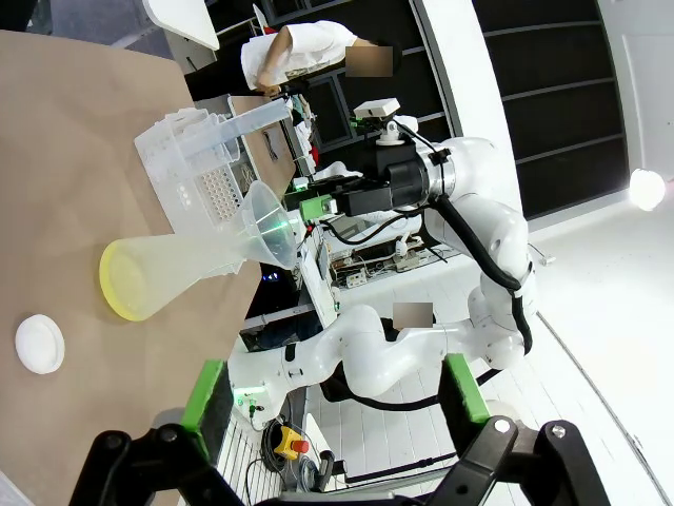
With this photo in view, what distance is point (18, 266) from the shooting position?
0.27m

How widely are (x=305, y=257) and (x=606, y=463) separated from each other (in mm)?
2395

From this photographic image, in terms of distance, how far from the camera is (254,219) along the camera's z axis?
1.277ft

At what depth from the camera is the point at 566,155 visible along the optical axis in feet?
13.61

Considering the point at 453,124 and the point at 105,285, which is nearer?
the point at 105,285

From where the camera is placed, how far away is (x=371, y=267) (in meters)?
5.14

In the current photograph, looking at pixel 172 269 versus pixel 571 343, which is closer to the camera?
pixel 172 269

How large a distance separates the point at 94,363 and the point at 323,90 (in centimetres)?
458.8

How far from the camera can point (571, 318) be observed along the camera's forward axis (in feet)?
9.89

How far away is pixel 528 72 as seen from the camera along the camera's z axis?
3783 mm

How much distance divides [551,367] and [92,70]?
333.0 centimetres

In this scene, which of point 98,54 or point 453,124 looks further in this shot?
point 453,124

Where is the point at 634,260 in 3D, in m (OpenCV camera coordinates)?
(3.249, 0.010, 3.227)

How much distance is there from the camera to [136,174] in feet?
1.72

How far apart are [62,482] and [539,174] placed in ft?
16.75

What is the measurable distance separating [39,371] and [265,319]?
197.1 cm

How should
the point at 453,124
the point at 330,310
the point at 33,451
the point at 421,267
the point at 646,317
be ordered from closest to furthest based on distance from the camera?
the point at 33,451 < the point at 330,310 < the point at 646,317 < the point at 453,124 < the point at 421,267

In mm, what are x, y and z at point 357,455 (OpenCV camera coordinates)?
(178, 1533, 2717)

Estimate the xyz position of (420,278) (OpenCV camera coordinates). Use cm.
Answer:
(107.5, 23.6, 468.9)

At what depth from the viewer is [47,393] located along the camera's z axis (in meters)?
0.26

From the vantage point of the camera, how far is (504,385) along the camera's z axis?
2.78 m

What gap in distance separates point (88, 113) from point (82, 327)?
29.8 centimetres

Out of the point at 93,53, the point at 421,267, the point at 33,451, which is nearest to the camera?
the point at 33,451
